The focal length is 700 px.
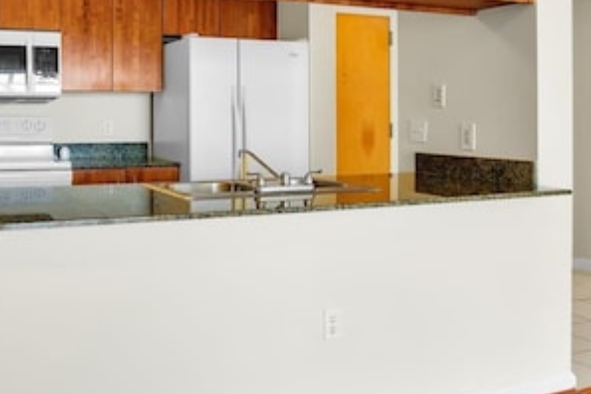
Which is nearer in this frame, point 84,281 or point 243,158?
point 84,281

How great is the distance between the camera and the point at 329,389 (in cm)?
269

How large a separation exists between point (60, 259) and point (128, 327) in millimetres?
319

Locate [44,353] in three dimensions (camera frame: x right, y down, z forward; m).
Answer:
(-0.77, 0.48, 2.13)

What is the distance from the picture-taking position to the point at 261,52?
4.70m

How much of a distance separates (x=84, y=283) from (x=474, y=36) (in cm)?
227

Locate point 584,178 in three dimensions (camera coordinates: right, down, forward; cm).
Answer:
(224, -18, 598)

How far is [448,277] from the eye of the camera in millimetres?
2973

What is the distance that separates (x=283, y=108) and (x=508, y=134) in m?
1.80

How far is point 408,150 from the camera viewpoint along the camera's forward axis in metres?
3.95

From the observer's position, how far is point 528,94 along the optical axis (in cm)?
327

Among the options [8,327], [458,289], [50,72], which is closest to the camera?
[8,327]

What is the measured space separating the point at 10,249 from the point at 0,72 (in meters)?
2.47

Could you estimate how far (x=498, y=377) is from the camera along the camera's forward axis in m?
3.15

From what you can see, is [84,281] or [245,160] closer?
[84,281]

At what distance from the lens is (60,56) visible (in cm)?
434

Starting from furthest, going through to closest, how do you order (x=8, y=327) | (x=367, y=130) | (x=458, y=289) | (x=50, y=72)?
(x=367, y=130) → (x=50, y=72) → (x=458, y=289) → (x=8, y=327)

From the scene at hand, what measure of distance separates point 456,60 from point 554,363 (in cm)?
144

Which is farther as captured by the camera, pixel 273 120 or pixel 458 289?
pixel 273 120

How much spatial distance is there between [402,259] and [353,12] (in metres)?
2.76

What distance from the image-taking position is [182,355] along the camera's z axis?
7.78ft

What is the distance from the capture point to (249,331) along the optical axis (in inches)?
98.4

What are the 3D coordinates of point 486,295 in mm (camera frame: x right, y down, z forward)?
(763, 389, 3096)
